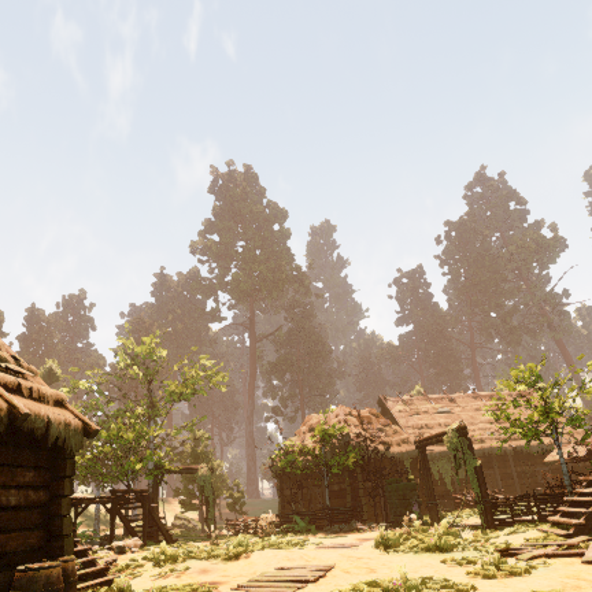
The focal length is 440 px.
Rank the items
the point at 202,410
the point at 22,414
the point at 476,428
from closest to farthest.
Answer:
the point at 22,414 → the point at 476,428 → the point at 202,410

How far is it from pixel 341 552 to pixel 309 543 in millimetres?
3090

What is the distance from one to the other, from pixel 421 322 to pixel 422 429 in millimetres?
46103

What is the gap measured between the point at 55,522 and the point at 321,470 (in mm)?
17287

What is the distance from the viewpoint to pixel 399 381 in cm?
7777

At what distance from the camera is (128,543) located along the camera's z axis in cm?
1264

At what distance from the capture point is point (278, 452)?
2055cm

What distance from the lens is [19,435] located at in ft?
25.0

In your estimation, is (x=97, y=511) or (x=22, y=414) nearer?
(x=22, y=414)

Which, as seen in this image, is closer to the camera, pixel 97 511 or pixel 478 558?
pixel 478 558

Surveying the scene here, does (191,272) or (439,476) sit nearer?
(439,476)

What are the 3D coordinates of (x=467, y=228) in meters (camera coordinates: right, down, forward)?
(28.00, -10.53, 75.99)

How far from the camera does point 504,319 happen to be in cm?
6790

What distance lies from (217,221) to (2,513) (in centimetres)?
6461

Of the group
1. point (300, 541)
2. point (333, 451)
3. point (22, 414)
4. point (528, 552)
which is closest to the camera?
point (22, 414)

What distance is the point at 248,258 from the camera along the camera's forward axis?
63535 millimetres

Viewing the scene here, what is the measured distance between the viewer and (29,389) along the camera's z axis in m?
8.37

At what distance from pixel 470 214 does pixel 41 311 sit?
223 ft

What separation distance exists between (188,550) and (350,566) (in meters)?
5.88

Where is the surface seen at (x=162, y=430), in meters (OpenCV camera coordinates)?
(-6.49, 6.58, 20.21)

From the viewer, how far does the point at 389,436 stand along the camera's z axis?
25.0 metres

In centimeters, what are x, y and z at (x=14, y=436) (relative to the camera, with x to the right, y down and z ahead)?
(-517, 258, 747)

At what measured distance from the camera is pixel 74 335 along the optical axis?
6346 centimetres
